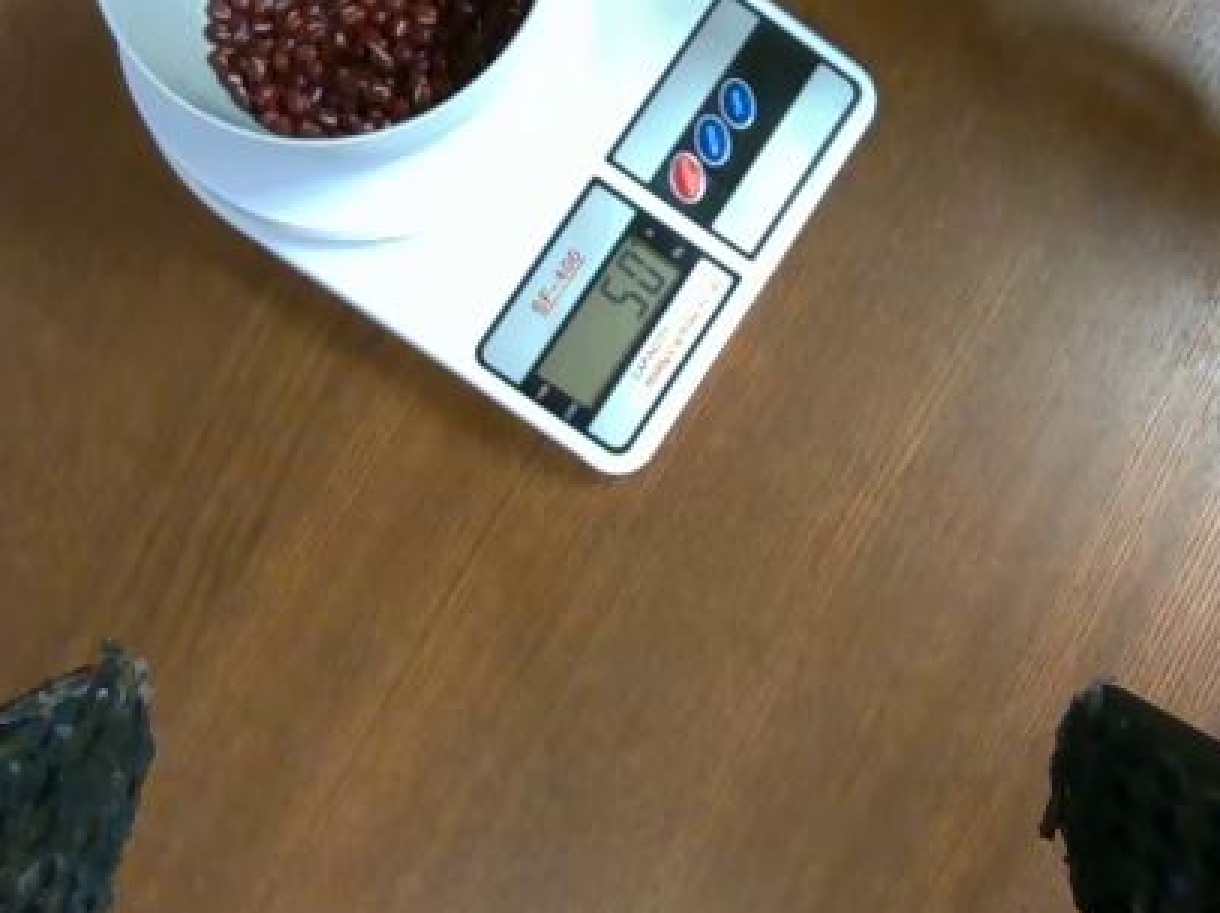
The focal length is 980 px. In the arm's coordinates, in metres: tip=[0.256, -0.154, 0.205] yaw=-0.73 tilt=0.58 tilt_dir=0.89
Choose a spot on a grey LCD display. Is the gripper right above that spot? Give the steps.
Grey LCD display: at (626, 298)
Where the gripper would land: (634, 580)
Gap right in the image ≈ -0.003 m
Gap up in the image ≈ 0.086 m
Image right, in the arm's axes = (cos(yaw), sin(yaw)) = (cos(-0.73), sin(-0.73)) = (0.745, -0.667)
Image up, in the arm's axes = (-sin(yaw), cos(yaw)) = (0.667, 0.745)
Move = gap right · image right + gap up · image up = -0.003 · (0.745, -0.667) + 0.086 · (0.667, 0.745) = (0.055, 0.066) m
New position = tip + move = (0.256, -0.154) + (0.055, 0.066) = (0.311, -0.088) m
Distance to move = √(0.055² + 0.066²) = 0.086 m
Lined up (within 0.02 m)? 0.086 ≥ 0.02, so no
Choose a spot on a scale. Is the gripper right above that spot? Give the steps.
Scale: at (566, 250)
Where the gripper would land: (634, 580)
Gap right in the image ≈ -0.021 m
Gap up in the image ≈ 0.100 m
Image right, in the arm's axes = (cos(yaw), sin(yaw)) = (cos(-0.73), sin(-0.73)) = (0.745, -0.667)
Image up, in the arm's axes = (-sin(yaw), cos(yaw)) = (0.667, 0.745)
Move = gap right · image right + gap up · image up = -0.021 · (0.745, -0.667) + 0.100 · (0.667, 0.745) = (0.051, 0.089) m
New position = tip + move = (0.256, -0.154) + (0.051, 0.089) = (0.307, -0.065) m
Distance to move = √(0.051² + 0.089²) = 0.103 m
Lined up (within 0.02 m)? 0.103 ≥ 0.02, so no
